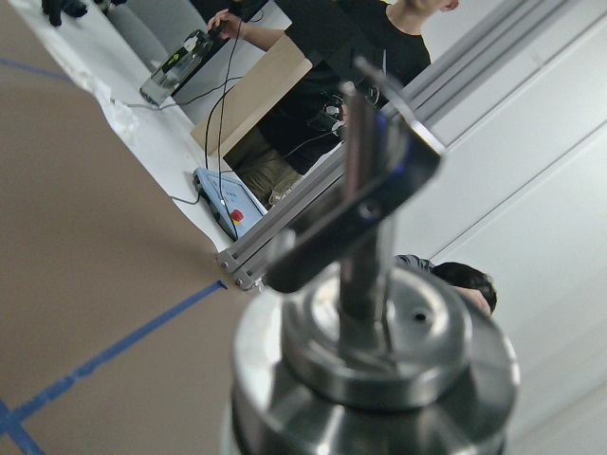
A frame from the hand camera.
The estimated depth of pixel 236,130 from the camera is 128.0 cm.
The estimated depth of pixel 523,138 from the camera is 228.3 cm.
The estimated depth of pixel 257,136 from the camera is 159.9 cm.
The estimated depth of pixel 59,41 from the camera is 99.7 cm.
